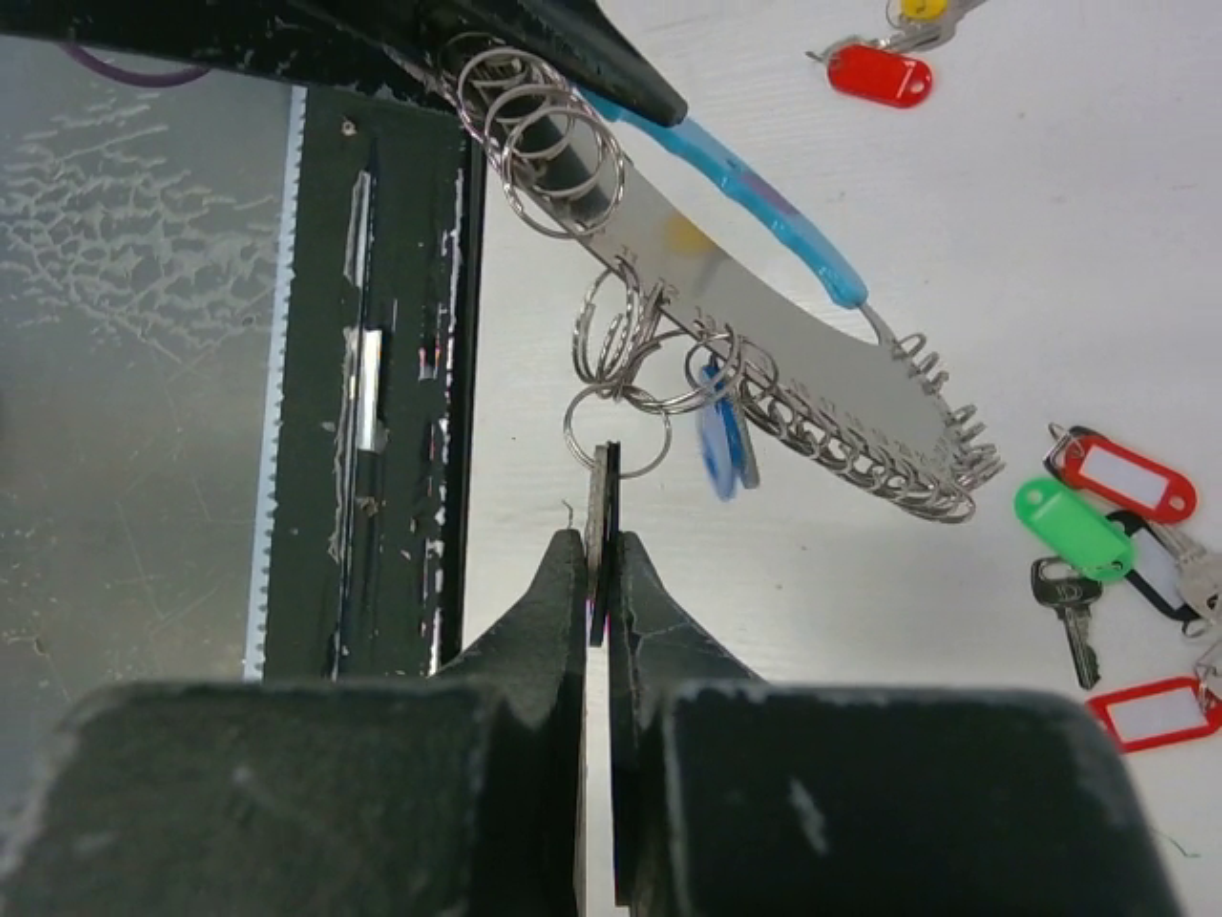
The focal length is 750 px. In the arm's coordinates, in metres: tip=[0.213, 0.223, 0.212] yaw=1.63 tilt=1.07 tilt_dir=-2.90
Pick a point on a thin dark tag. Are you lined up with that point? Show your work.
Thin dark tag: at (604, 490)
Going straight down, the gripper lands at: (745, 561)
Error right in the image ≈ 0.010 m, ignoring height (the point only appears left of the landing spot because of the viewpoint)
Error up in the image ≈ 0.008 m
Image right, in the arm's axes = (cos(yaw), sin(yaw)) = (cos(1.63), sin(1.63)) = (-0.059, 0.998)
Image up, in the arm's axes = (-sin(yaw), cos(yaw)) = (-0.998, -0.059)
Move = error right · image right + error up · image up = 0.010 · (-0.059, 0.998) + 0.008 · (-0.998, -0.059) = (-0.009, 0.010) m
Goal = tip + move = (0.213, 0.223) + (-0.009, 0.010) = (0.204, 0.233) m
Distance to move = √((-0.009)² + 0.010²) = 0.013 m
Lined up (within 0.02 m)? 0.013 < 0.02, so yes
